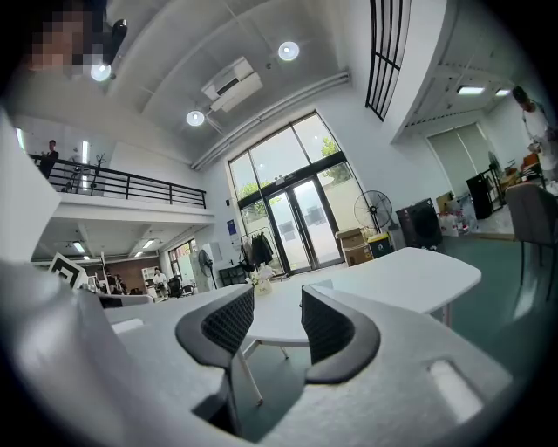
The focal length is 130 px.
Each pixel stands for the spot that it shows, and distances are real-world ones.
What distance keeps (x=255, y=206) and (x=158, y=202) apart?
2.933 metres

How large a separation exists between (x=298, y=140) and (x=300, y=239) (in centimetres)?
295.4

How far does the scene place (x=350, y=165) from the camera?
2868 mm

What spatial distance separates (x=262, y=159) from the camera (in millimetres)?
4114

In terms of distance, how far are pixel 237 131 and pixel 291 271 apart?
179.96 inches

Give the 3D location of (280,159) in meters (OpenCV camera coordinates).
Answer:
(0.135, -1.892, 3.861)

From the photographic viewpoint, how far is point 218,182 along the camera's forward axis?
14.543 ft

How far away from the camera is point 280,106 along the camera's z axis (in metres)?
3.243

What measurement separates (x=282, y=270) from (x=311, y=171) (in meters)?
2.854

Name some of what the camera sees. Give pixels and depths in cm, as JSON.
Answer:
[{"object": "white worktop", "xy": [393, 278], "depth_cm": 41.5}, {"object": "small potted plant", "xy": [259, 284], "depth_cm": 81.3}]

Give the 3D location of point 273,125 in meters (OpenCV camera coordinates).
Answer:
(-0.080, -3.006, 3.646)

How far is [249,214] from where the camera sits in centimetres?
420.2

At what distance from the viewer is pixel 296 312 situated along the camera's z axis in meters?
0.471

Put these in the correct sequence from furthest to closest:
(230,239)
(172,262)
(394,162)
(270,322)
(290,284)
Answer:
(172,262)
(230,239)
(394,162)
(290,284)
(270,322)

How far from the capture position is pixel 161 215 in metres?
2.828

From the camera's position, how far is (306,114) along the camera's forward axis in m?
3.506

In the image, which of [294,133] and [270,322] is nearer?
[270,322]

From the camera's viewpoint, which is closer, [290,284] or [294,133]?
[290,284]
